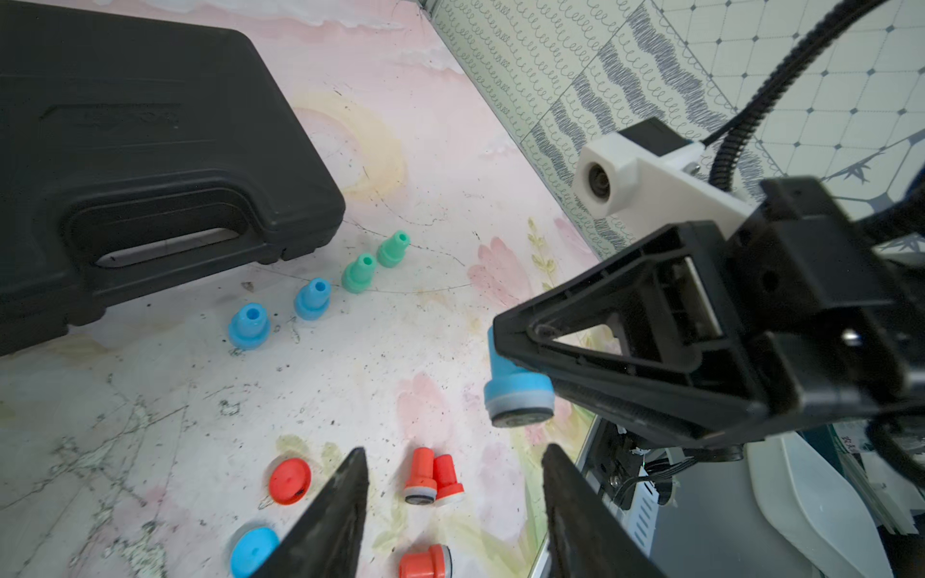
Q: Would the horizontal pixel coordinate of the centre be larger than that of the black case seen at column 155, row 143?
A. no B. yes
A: B
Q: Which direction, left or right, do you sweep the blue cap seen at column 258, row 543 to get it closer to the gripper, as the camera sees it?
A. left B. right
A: B
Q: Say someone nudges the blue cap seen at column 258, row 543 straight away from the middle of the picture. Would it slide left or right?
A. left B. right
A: A
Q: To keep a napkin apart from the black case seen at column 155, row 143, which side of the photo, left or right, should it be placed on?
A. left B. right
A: B
